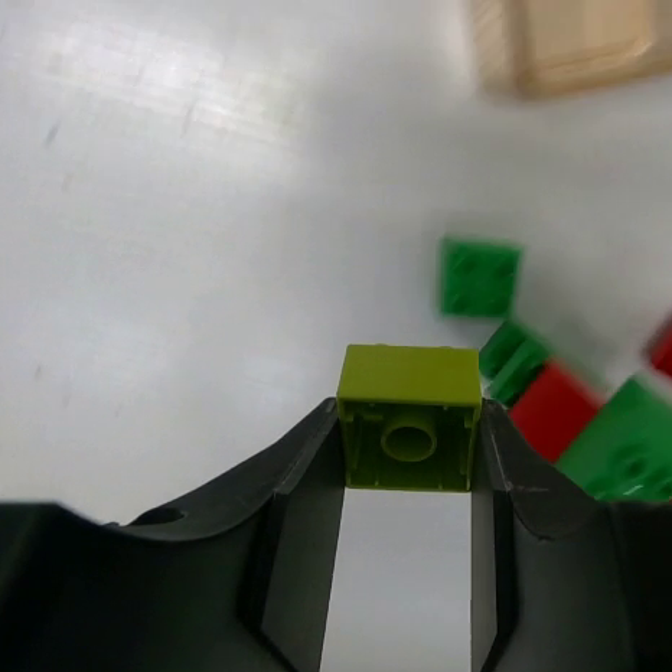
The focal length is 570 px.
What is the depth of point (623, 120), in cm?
23.8
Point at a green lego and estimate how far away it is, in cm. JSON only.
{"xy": [410, 400], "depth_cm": 12.6}
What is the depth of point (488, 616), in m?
0.078
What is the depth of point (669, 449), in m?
0.185
